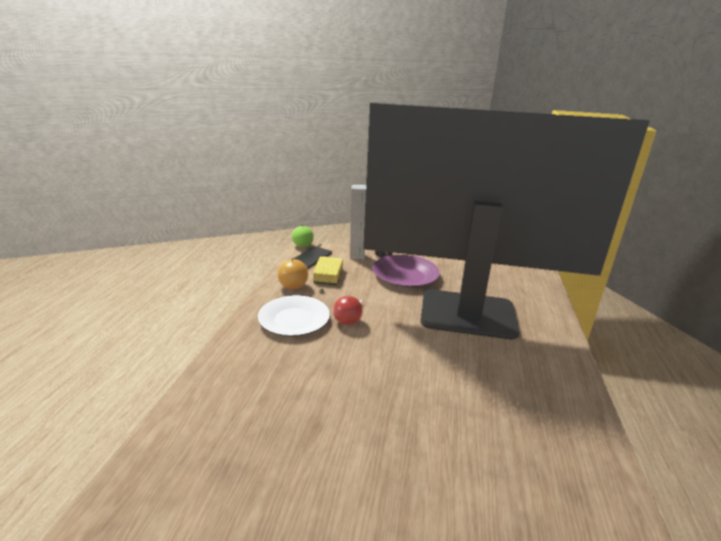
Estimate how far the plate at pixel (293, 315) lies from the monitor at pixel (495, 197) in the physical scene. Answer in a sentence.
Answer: The estimated distance from the plate at pixel (293, 315) to the monitor at pixel (495, 197) is 20 inches.
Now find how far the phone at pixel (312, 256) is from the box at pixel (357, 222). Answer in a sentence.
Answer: The distance separating the box at pixel (357, 222) and the phone at pixel (312, 256) is roughly 7 inches.
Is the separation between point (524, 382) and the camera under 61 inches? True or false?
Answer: true
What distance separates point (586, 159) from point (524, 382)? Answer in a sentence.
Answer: The real-world distance between point (586, 159) and point (524, 382) is approximately 17 inches.
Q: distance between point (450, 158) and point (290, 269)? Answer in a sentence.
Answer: distance from point (450, 158) to point (290, 269) is roughly 18 inches
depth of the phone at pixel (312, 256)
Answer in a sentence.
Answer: The picture puts the phone at pixel (312, 256) at a depth of 51 inches.
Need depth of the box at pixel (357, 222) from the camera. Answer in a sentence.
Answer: Along the camera's viewing axis, the box at pixel (357, 222) is 49 inches out.
